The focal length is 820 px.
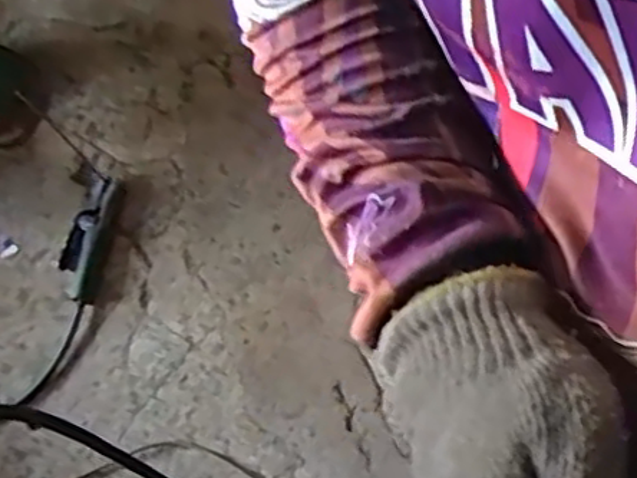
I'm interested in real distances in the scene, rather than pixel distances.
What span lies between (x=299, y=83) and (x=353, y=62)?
0.026m

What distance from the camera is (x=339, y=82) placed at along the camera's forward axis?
33.6cm

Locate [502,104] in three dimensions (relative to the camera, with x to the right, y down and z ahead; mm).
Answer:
(69, -50, 309)

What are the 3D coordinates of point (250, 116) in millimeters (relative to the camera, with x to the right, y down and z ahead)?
(-112, -210, 1556)

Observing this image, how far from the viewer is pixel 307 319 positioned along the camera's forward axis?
53.14 inches

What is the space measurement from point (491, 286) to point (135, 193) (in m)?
1.287

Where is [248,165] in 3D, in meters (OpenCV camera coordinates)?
(-0.112, -0.120, 1.499)

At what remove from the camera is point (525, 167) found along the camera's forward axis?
1.020 ft

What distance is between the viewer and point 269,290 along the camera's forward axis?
138.4 cm

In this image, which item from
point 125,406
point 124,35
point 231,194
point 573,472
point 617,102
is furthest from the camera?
point 124,35

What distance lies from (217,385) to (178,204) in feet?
1.095

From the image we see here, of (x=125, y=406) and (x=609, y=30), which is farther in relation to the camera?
(x=125, y=406)

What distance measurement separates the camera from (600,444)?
0.775 feet

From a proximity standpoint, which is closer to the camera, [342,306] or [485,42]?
[485,42]

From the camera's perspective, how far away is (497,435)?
24.5 cm

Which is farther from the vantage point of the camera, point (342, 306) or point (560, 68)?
point (342, 306)

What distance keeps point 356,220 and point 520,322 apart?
0.081 meters

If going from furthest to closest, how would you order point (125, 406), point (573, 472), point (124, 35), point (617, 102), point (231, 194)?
point (124, 35), point (231, 194), point (125, 406), point (617, 102), point (573, 472)

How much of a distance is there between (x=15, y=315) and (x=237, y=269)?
361 millimetres

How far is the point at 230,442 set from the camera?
4.207ft

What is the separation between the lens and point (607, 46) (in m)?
0.244

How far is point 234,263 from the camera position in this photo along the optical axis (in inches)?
56.10

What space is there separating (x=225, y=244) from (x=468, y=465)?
1.205 metres
